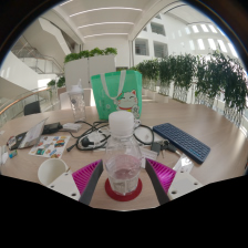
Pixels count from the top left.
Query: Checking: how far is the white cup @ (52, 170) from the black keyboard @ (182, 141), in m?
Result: 0.420 metres.
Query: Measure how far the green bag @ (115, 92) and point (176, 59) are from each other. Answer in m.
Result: 2.778 metres.
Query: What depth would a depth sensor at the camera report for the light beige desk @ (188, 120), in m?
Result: 0.517 metres.
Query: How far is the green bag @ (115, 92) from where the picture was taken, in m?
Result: 0.447 metres.
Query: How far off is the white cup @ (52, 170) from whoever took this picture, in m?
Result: 0.158 metres.
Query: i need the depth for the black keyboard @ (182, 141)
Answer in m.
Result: 0.313 metres.
